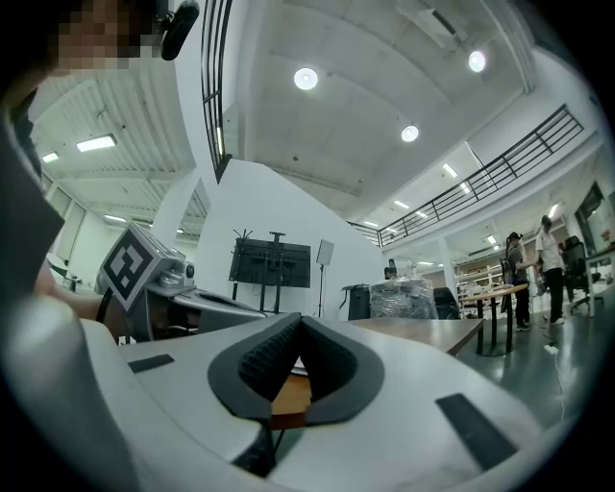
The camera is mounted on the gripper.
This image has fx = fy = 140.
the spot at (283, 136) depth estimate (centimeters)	435
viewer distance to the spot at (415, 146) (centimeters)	360
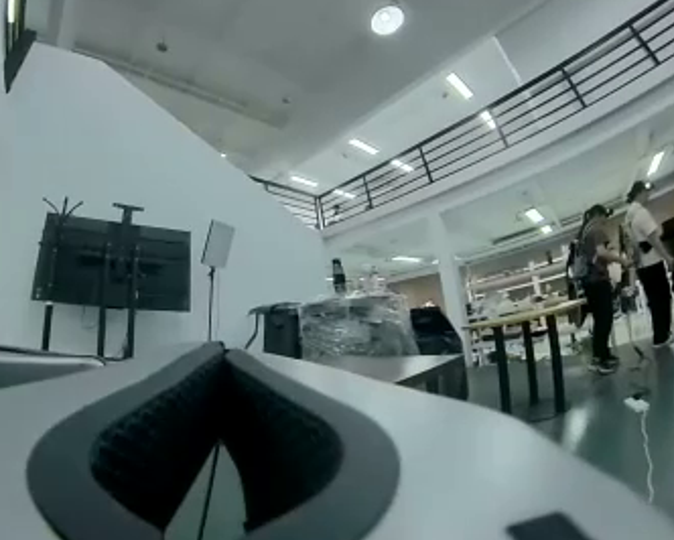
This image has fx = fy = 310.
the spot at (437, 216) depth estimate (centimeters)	474
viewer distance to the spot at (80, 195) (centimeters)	186
